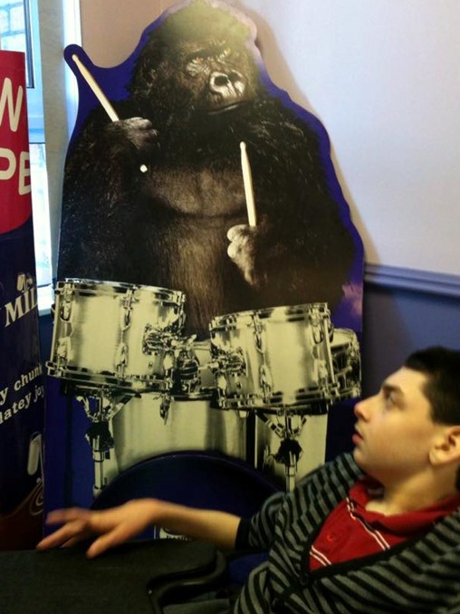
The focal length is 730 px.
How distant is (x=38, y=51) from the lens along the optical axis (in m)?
1.79

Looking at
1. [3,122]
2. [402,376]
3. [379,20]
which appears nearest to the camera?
[402,376]

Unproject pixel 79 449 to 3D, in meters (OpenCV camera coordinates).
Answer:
(-0.36, 0.34, 1.77)

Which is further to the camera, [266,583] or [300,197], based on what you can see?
[300,197]

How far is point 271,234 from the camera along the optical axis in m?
1.67

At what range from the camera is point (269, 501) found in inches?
44.4

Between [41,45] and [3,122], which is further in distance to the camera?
[41,45]

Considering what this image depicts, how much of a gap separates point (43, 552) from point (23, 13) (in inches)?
51.8

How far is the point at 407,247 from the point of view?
159cm

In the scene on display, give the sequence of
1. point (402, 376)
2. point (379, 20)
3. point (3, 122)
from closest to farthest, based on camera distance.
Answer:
point (402, 376) < point (3, 122) < point (379, 20)

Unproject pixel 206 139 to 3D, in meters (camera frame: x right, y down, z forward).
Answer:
(-0.05, -0.39, 1.71)

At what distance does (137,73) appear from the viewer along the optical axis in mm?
1758

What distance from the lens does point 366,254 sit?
1665 millimetres

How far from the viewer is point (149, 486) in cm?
173

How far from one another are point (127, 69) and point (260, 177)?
0.43m

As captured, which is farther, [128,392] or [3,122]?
[128,392]

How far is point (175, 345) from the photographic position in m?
1.71

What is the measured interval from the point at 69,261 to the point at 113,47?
587 mm

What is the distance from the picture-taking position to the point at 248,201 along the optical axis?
66.0 inches

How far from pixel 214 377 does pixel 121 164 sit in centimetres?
55

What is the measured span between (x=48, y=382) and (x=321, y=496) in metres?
0.92

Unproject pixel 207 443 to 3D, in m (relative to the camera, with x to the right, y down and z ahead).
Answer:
(-0.05, 0.32, 1.72)

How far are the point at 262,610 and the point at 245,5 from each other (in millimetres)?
1392
